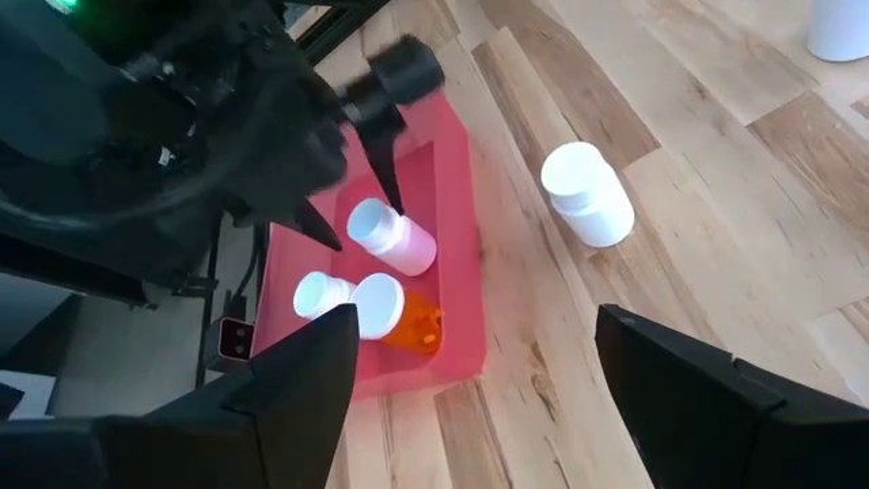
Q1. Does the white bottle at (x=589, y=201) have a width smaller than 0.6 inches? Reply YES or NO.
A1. NO

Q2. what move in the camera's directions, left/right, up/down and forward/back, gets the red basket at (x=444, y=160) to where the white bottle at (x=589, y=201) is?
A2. 3.2 inches to the right, 1.6 inches down, 3.4 inches back

